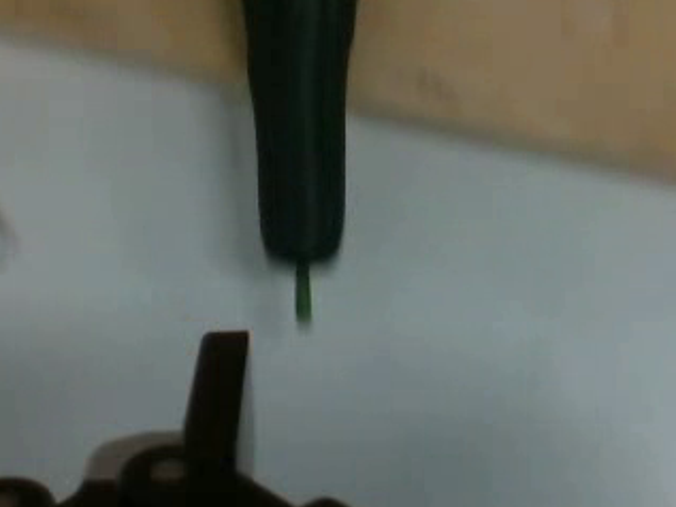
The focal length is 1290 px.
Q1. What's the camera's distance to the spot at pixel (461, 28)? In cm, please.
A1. Maybe 32.7 centimetres.

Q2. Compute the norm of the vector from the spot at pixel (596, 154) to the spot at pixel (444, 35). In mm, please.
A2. Approximately 49 millimetres.

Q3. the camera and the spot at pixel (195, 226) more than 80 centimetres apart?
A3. Nope.

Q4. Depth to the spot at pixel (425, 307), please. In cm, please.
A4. 32.8 centimetres or so.

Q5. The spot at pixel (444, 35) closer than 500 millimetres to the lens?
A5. Yep.

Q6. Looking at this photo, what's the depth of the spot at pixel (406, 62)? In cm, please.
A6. Close to 32.7 centimetres.

